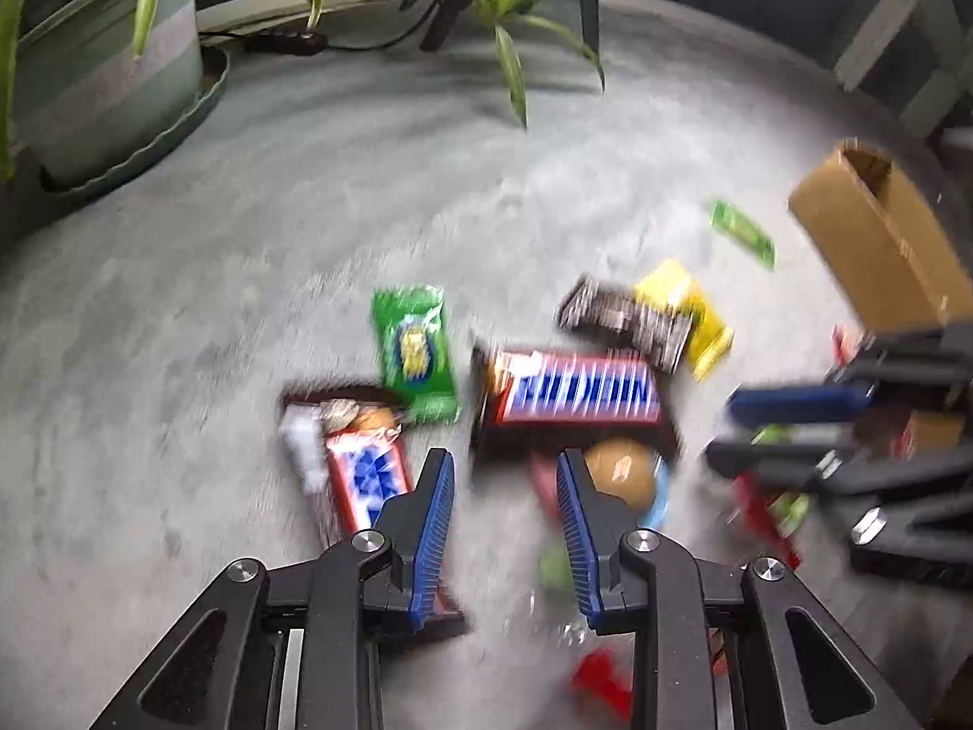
Not the length, the width: how wide is the bright green packet at pixel (408,318) (centimetres)? Use a full sentence.
The bright green packet at pixel (408,318) has a width of 2.3 centimetres.
Checking: how far is the bright green packet at pixel (408,318) from my camera right now (centimetres)? Use a full sentence.
The distance from the camera to the bright green packet at pixel (408,318) is 14.5 centimetres.
